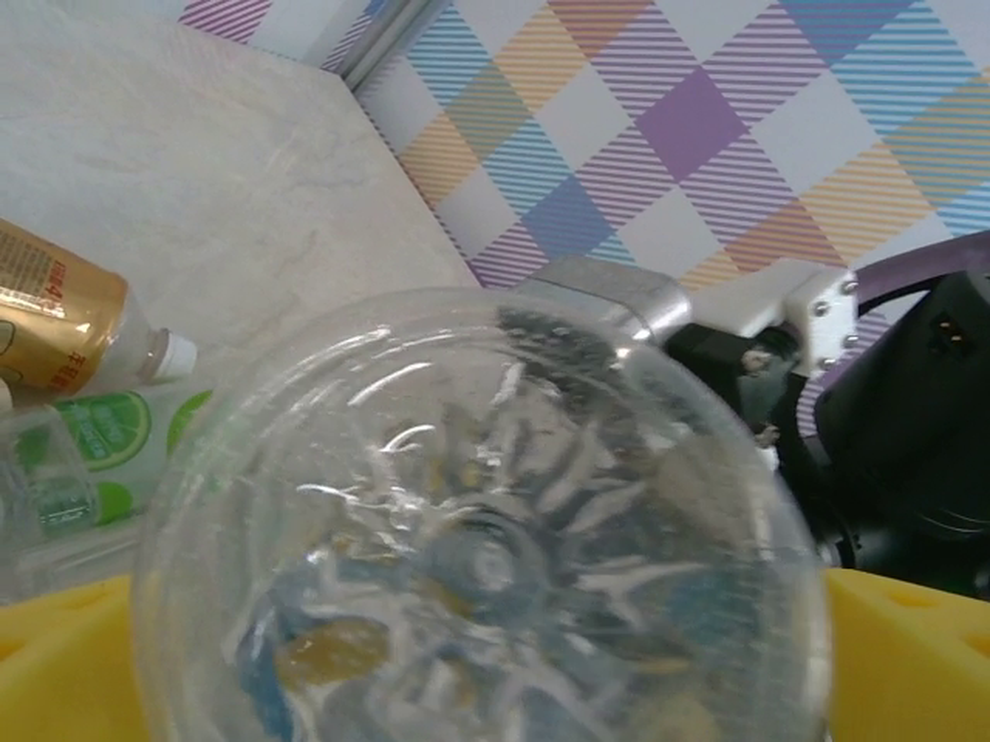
Prompt: What's the lateral misalignment of the green label at (109, 425) relative to the jaws? I need it in centimetres.
Response: My estimate is 16.3 centimetres left.

Prompt: Forward distance along the gripper's axis, fingertips to the green label at (109, 425)? I need it in centimetres.
Response: The green label at (109, 425): 15.5 centimetres.

